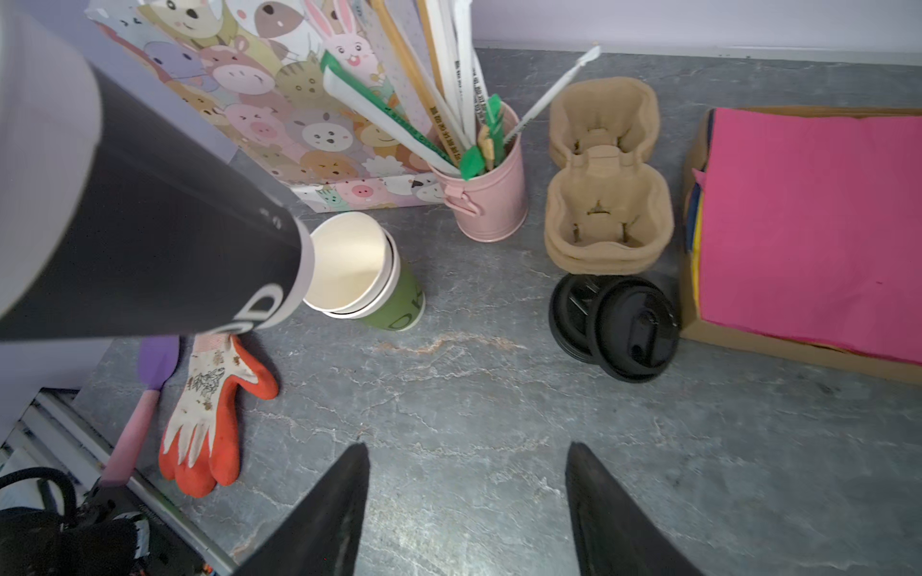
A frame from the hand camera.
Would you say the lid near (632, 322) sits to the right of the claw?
Yes
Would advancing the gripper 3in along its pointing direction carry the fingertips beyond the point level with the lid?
No
